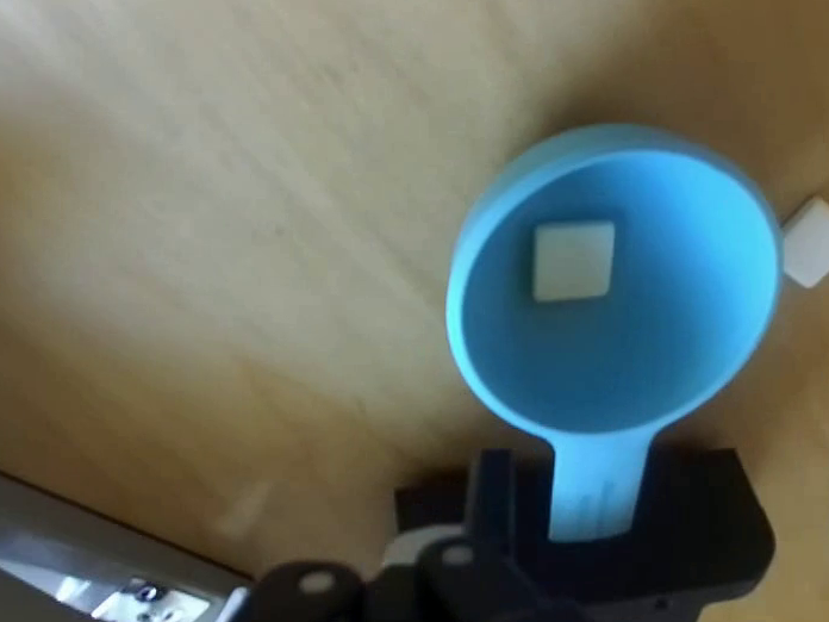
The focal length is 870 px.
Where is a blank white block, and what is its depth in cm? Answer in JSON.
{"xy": [573, 246], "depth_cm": 19.7}
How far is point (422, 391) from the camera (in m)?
0.227
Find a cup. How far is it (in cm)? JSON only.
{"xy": [590, 371], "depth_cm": 20.4}
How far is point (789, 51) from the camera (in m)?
0.183
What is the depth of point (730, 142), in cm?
19.5
